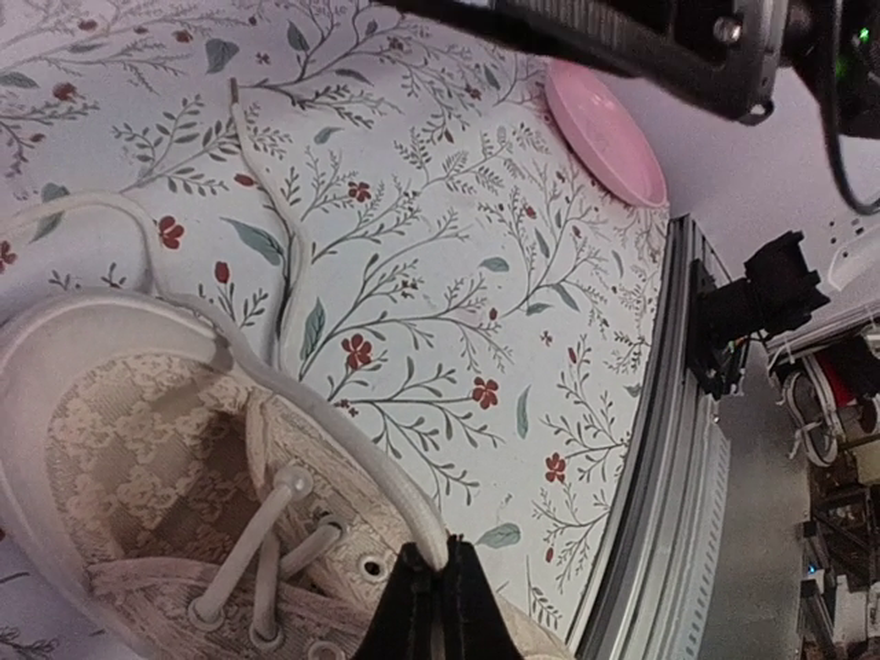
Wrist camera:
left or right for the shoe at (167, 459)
left
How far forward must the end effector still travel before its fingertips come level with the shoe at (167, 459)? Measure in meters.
0.02
